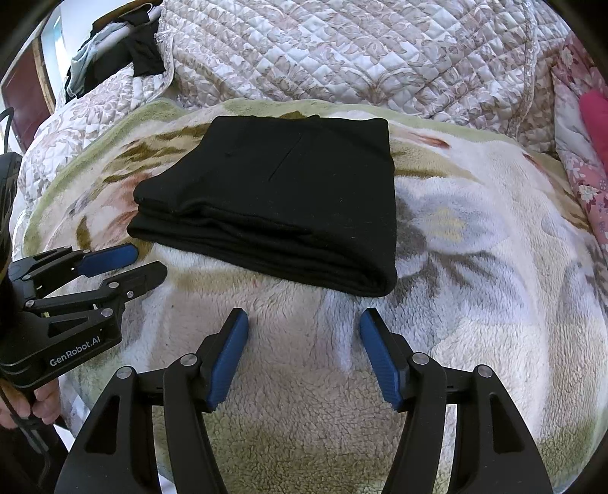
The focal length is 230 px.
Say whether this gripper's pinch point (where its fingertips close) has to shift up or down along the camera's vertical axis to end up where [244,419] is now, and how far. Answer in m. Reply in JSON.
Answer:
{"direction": "down", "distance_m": 0.043}

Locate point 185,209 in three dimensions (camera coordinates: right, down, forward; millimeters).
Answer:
(-77, -30, 139)

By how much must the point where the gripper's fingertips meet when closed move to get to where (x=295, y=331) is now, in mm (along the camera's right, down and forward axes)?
(-5, 3, -13)

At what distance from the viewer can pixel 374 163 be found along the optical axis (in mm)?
179

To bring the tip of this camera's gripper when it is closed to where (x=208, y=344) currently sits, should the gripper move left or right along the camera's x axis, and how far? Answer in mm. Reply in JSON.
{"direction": "left", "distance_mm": 40}

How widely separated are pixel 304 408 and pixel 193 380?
0.054 meters

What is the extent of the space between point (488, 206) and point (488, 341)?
0.419ft

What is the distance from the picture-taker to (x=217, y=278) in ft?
0.458

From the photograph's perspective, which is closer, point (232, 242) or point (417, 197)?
point (232, 242)

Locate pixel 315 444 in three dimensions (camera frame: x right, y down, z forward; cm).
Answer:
(0.6, 8.7, 8.0)

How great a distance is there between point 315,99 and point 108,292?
1.310 ft

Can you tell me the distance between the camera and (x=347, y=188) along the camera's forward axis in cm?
15.2

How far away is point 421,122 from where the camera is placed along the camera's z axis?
280mm

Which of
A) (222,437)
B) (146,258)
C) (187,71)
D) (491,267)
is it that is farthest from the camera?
(187,71)

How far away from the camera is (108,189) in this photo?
23.0 centimetres

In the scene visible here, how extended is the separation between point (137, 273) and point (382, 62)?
438mm

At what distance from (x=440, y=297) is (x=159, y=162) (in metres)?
0.361

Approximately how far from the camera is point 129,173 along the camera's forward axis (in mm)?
254

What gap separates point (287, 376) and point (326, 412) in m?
0.026

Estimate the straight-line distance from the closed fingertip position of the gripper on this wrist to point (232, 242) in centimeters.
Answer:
6.3

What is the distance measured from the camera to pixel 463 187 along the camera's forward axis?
0.171 metres

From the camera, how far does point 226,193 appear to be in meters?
0.144

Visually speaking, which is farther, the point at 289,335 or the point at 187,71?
the point at 187,71

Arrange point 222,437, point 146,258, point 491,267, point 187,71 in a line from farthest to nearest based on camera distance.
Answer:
point 187,71 > point 146,258 > point 491,267 > point 222,437

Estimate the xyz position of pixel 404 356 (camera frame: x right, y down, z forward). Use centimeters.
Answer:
(3.8, 3.8, 7.6)

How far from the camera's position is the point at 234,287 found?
13.5 centimetres
